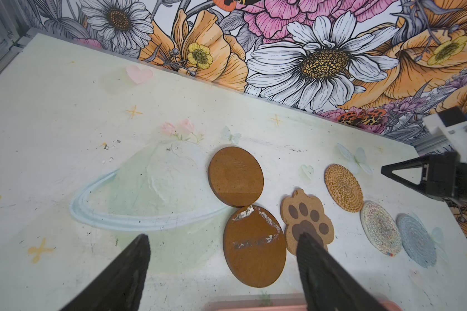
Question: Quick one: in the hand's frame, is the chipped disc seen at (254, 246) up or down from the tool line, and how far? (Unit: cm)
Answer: down: 18.9

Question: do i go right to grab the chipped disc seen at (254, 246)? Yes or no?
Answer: yes

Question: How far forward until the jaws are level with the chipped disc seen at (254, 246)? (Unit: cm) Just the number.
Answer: 13.2

